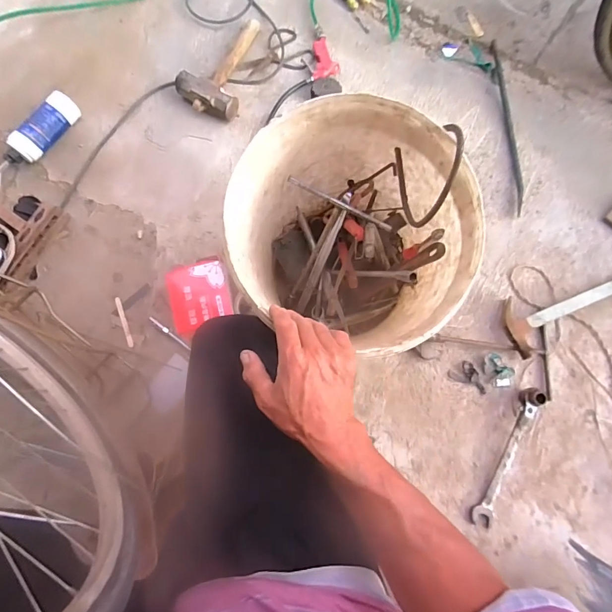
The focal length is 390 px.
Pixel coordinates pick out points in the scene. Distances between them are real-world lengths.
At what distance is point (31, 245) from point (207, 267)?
1.230 feet

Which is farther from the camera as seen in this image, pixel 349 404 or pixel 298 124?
pixel 298 124

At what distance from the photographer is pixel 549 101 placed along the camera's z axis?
1058mm

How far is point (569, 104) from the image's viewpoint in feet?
3.49

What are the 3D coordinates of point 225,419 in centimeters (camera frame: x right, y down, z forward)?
(-10.8, 15.2, 51.7)

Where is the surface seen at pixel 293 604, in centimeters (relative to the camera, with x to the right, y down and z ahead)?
(-1.2, 28.8, 37.2)

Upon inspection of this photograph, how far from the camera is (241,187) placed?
1.564 ft

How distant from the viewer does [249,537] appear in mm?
461

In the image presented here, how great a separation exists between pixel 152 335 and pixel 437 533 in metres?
0.64

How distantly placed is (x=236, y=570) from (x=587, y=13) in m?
1.59

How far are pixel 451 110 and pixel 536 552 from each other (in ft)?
3.24

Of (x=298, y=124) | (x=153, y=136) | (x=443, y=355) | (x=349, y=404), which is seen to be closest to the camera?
(x=349, y=404)

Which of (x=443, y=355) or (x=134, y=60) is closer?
(x=443, y=355)

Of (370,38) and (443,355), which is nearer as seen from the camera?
(443,355)

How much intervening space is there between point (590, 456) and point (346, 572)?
635 millimetres

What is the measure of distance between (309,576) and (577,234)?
933 millimetres

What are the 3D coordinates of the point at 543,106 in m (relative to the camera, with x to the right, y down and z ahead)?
(0.647, -0.542, 1.050)

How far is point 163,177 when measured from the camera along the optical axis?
0.86 metres

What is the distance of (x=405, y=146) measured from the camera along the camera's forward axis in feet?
1.72

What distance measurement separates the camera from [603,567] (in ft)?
2.11

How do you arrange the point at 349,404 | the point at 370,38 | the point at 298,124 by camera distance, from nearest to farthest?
1. the point at 349,404
2. the point at 298,124
3. the point at 370,38

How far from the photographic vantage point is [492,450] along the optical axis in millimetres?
758

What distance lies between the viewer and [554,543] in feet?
2.35
